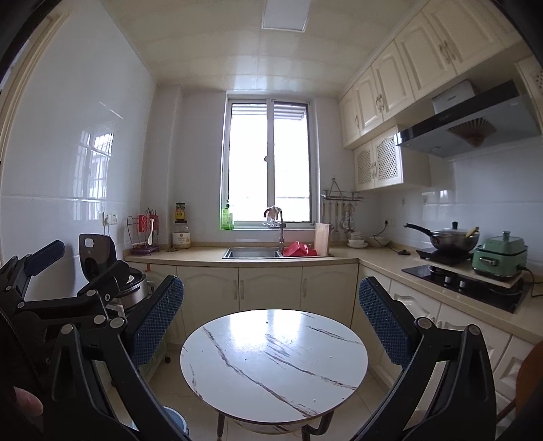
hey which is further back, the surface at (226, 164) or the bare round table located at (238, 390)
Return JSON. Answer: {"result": "surface at (226, 164)"}
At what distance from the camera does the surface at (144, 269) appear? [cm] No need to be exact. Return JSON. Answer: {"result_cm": 124}
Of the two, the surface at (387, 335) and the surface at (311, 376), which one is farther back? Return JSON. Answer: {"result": "surface at (311, 376)"}
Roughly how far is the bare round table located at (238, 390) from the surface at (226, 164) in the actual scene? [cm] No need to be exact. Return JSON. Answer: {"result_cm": 185}
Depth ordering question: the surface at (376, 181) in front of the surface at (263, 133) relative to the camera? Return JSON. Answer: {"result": true}
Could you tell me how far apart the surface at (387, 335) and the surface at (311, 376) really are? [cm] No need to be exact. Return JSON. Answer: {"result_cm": 49}
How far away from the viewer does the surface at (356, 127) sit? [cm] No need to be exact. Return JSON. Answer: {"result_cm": 163}
